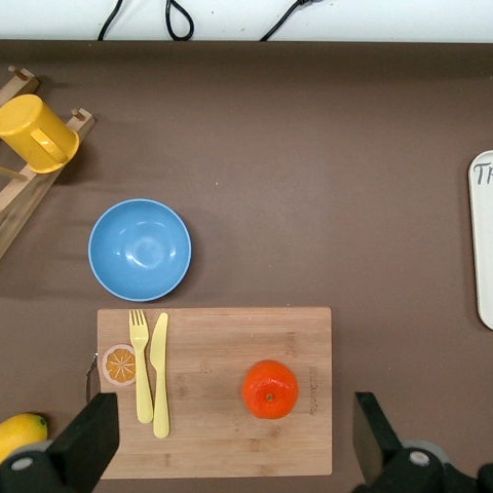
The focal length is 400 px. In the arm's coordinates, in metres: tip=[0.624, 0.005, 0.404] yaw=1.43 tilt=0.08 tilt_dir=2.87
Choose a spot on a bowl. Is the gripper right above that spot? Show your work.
Bowl: at (139, 247)
Where the gripper would land: (252, 292)
Offset right in the picture ≈ -0.157 m
Offset up in the picture ≈ 0.067 m
Picture right, in the arm's axes = (cos(yaw), sin(yaw)) = (cos(1.43), sin(1.43)) = (0.140, 0.990)
Picture up, in the arm's axes = (-sin(yaw), cos(yaw)) = (-0.990, 0.140)
Move = offset right × picture right + offset up × picture up = -0.157 × (0.140, 0.990) + 0.067 × (-0.990, 0.140) = (-0.088, -0.146) m
New position = tip + move = (0.624, 0.005) + (-0.088, -0.146) = (0.536, -0.141) m
Distance to move = √((-0.088)² + (-0.146)²) = 0.170 m
Lined up (within 0.02 m)? 0.170 ≥ 0.02, so no
